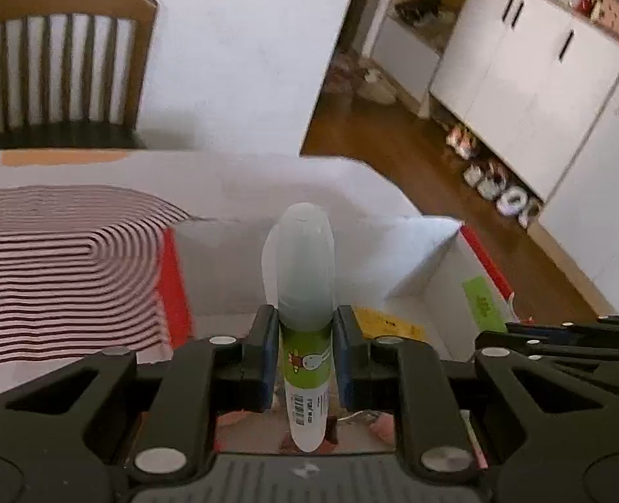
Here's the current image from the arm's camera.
Estimate the real-world distance between the spot at pixel (20, 417) and the glue stick seen at (307, 327). [m] Round it. Number only.

0.09

What distance is the glue stick seen at (307, 327) from the camera at, in m? Round it. Number only.

0.14

Find the distance between the open cardboard box seen at (234, 271) and the camera. [m] Round it. Number only.

0.40

which one closer to camera, the spot at pixel (121, 19) or the spot at pixel (512, 111)?

spot at pixel (121, 19)

What's the distance from my viewpoint to the spot at pixel (201, 93), in m? Round it. Number only.

1.25

Distance from the open cardboard box seen at (234, 271) to the spot at pixel (121, 19), in m? Round it. Number only.

0.87

Check whether the distance from the camera to the spot at pixel (318, 124) is below 1 meter. (yes/no)

No.

Camera distance of the spot at pixel (183, 51), in m? Round it. Number only.

1.14

